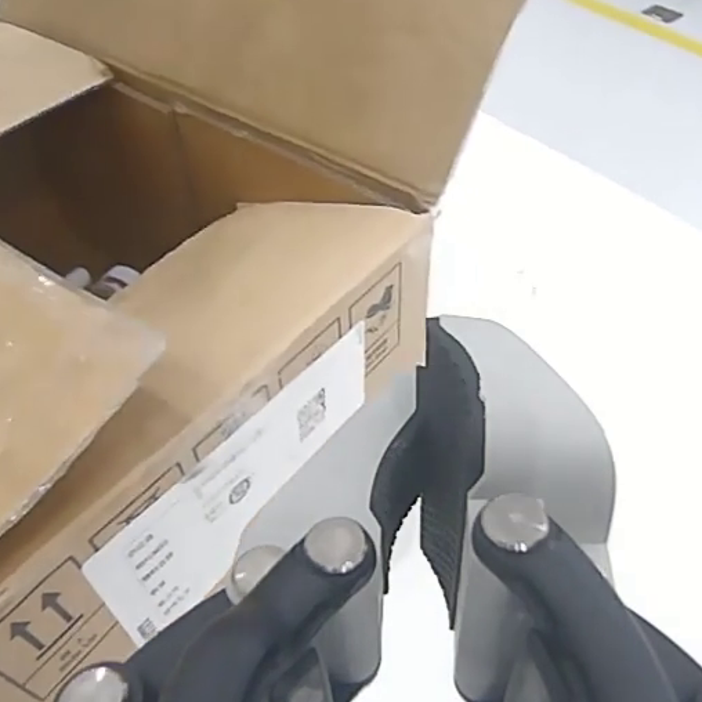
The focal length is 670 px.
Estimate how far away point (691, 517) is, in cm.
36.5
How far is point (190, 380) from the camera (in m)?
0.22
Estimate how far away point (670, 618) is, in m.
0.33
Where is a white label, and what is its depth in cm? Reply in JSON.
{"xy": [173, 554], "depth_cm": 23.1}
